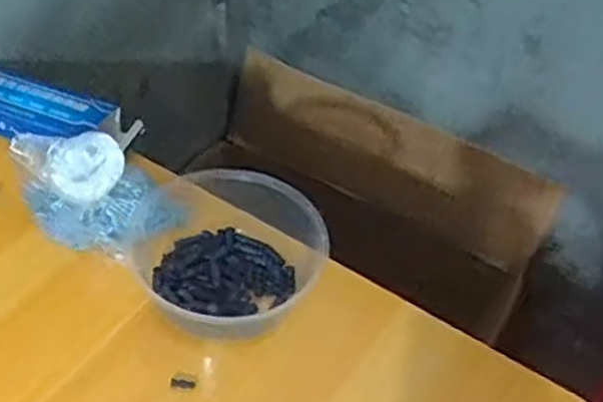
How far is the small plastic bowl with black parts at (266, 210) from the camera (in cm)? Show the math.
Opposite edges: (128, 254), (330, 252)
Real size ~ 14.9 cm
Size in pixels = sqrt((330 - 128)**2 + (254 - 252)**2) = 202 px
Focal length ~ 780 px
Distance from the camera = focal length * real size / size in pixels = 780 * 14.9 / 202 = 57.5 cm
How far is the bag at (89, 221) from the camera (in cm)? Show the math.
Opposite edges: (12, 156), (187, 210)
Real size ~ 14.2 cm
Size in pixels = sqrt((187 - 12)**2 + (210 - 156)**2) = 183 px
Distance from the camera = focal length * real size / size in pixels = 780 * 14.2 / 183 = 60.5 cm
